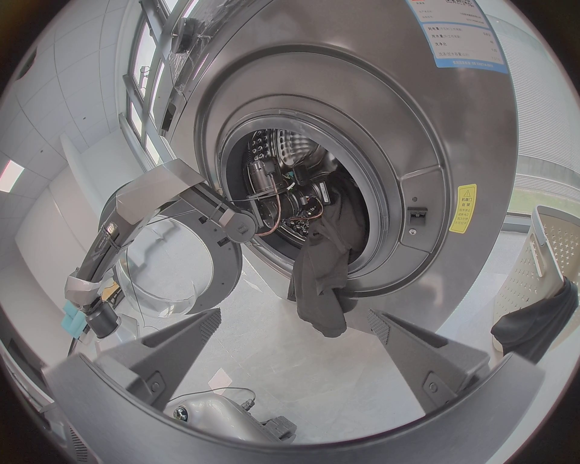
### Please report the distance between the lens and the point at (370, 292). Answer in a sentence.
The camera is 275 mm from the point at (370, 292).

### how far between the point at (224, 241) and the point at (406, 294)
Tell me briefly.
approx 410 mm

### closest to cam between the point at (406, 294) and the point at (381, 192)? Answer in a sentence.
The point at (381, 192) is closer to the camera.

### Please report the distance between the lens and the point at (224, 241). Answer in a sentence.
I'd estimate 393 mm.

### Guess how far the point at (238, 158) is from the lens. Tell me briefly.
Close to 275 mm.

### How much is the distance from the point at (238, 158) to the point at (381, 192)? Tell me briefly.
Roughly 253 mm.

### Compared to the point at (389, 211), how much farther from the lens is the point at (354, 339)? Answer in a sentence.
My estimate is 244 mm.

